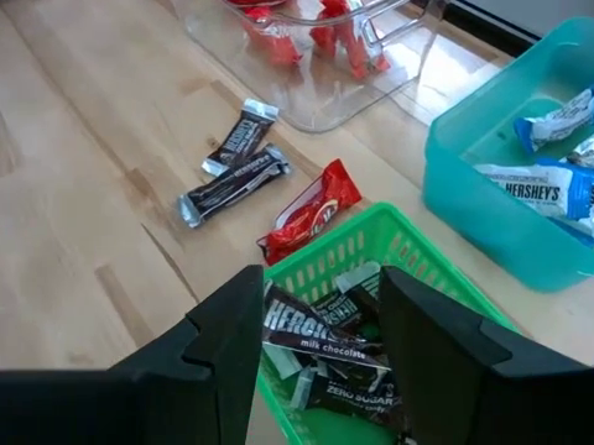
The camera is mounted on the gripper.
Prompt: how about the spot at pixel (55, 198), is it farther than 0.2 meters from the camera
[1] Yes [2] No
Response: [1]

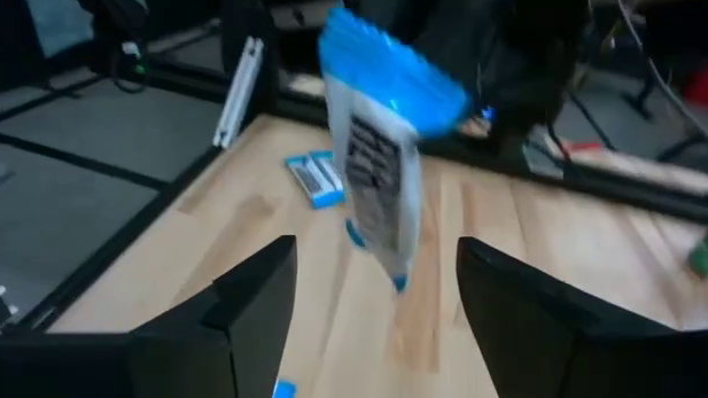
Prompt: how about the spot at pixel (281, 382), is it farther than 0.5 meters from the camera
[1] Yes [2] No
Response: [2]

